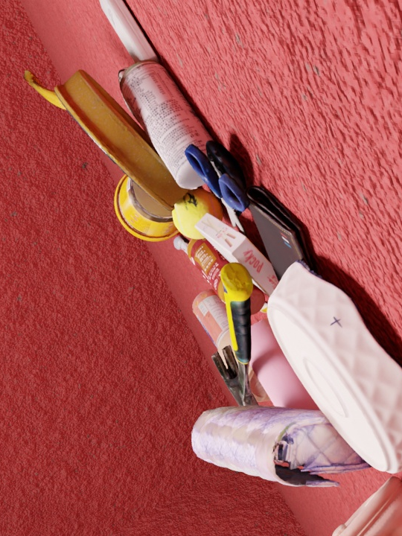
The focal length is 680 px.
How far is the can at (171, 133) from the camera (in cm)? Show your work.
Opposite edges: (129, 66), (205, 184)
Physical size ≈ 15.3 cm
Size in the image = √((205 − 129)² + (184 − 66)²) = 140 px
Distance from the camera = focal length × physical size / size in the image = 680 × 15.3 / 140 = 74.3 cm
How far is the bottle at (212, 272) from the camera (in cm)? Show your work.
Opposite edges: (187, 244), (260, 311)
Physical size ≈ 13.6 cm
Size in the image = √((260 − 187)² + (311 − 244)²) = 99 px
Distance from the camera = focal length × physical size / size in the image = 680 × 13.6 / 99 = 93.4 cm
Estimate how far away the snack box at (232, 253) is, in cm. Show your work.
Opposite edges: (203, 215), (275, 287)
Physical size ≈ 11.7 cm
Size in the image = √((275 − 203)² + (287 − 215)²) = 102 px
Distance from the camera = focal length × physical size / size in the image = 680 × 11.7 / 102 = 78.0 cm
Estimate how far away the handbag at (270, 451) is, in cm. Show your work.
Opposite edges: (192, 449), (367, 464)
Physical size ≈ 19.2 cm
Size in the image = √((367 − 192)² + (464 − 449)²) = 176 px
Distance from the camera = focal length × physical size / size in the image = 680 × 19.2 / 176 = 74.2 cm
